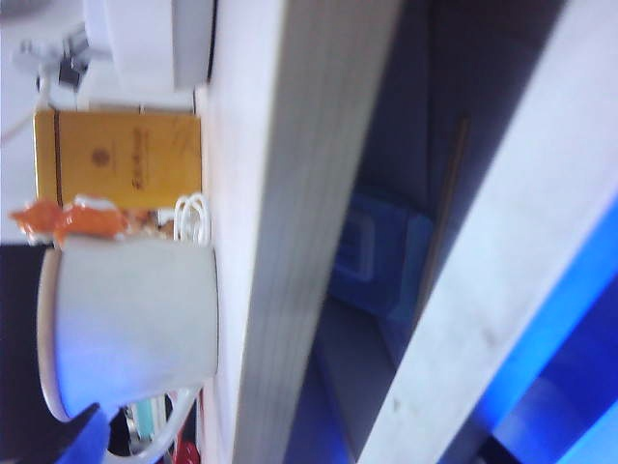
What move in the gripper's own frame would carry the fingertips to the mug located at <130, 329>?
left 3.2 inches, down 2.8 inches, forward 3.7 inches

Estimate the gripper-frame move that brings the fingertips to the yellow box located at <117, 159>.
left 6.5 inches, down 2.5 inches, forward 11.3 inches

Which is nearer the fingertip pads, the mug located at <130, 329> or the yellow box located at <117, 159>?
the mug

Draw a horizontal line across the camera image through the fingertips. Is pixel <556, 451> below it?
yes

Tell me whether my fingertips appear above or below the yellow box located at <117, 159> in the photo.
below

